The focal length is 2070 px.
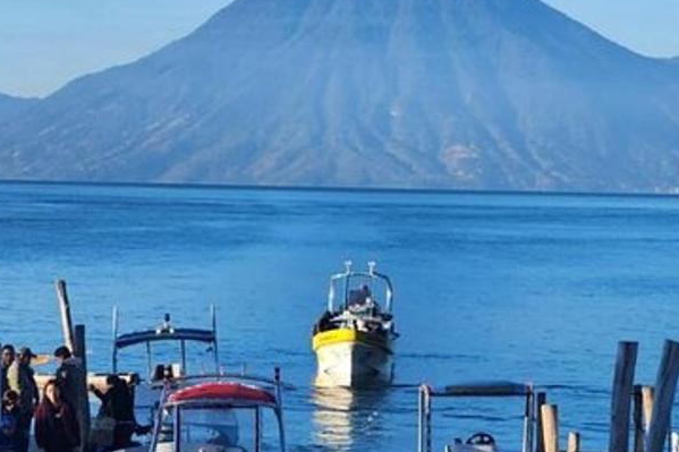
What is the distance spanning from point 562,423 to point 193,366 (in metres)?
11.9

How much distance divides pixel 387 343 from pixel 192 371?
508 centimetres

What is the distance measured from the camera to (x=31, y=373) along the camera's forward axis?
30134mm

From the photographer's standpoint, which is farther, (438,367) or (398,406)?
(438,367)

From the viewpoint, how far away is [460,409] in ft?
150

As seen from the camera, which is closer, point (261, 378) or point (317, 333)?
point (261, 378)

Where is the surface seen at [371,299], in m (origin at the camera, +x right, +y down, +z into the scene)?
(0.86, 1.99, 55.85)

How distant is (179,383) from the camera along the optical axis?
23997 millimetres

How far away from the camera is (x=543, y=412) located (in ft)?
96.1

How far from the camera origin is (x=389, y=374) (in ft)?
172

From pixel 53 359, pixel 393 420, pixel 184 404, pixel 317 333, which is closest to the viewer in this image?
pixel 184 404

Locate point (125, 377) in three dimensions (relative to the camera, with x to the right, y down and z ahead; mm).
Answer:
(-3798, 2696, 36978)

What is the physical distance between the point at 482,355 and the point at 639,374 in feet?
25.6

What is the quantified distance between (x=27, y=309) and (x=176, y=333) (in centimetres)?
3905

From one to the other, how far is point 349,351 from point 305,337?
1715 cm

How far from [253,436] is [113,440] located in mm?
6306

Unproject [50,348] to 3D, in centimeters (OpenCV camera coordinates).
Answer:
(-820, 348, 5926)

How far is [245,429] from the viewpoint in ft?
77.1

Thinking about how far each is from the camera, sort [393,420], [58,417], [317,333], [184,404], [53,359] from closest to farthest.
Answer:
1. [184,404]
2. [58,417]
3. [53,359]
4. [393,420]
5. [317,333]

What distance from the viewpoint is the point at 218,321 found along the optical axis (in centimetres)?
7323

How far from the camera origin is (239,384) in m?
22.5

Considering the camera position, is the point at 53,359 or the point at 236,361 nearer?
the point at 53,359

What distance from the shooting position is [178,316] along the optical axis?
7492cm
